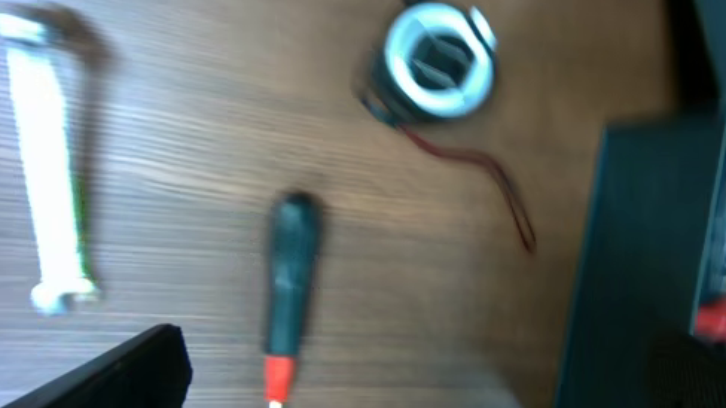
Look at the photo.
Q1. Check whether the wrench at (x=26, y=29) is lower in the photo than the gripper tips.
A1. no

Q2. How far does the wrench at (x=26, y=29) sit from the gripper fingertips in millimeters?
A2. 194 mm

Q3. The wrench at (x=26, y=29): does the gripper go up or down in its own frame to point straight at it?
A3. up

